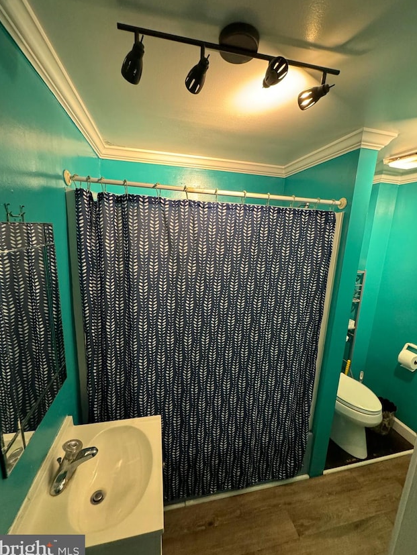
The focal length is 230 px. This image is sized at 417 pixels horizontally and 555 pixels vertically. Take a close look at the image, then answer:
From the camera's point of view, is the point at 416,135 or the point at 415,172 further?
the point at 415,172

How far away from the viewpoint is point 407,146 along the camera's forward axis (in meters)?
1.58

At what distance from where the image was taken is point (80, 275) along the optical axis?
45.2 inches

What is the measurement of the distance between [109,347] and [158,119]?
4.41ft

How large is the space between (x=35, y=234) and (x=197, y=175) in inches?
60.4

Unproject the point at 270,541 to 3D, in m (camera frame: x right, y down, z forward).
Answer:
(0.38, 1.61, 1.37)

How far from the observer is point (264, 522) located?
146 cm

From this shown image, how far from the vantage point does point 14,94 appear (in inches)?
27.5

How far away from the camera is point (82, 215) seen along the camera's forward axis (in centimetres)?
110

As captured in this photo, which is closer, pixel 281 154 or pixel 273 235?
pixel 273 235

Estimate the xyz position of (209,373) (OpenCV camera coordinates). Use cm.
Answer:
(1, 60, 141)

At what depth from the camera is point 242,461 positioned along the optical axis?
1587 millimetres

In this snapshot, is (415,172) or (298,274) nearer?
(298,274)

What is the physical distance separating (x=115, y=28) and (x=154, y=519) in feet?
5.59

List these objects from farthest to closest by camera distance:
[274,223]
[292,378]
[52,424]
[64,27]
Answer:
[292,378], [274,223], [52,424], [64,27]

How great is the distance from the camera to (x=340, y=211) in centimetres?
149

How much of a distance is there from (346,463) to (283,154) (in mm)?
2573

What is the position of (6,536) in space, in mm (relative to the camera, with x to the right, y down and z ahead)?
(-597, 765, 658)

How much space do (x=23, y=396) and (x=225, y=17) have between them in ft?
4.50

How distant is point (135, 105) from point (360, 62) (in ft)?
3.36

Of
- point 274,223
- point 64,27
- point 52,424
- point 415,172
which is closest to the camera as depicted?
point 64,27

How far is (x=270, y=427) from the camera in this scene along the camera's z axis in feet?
5.23

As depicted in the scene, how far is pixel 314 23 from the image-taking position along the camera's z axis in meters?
0.72
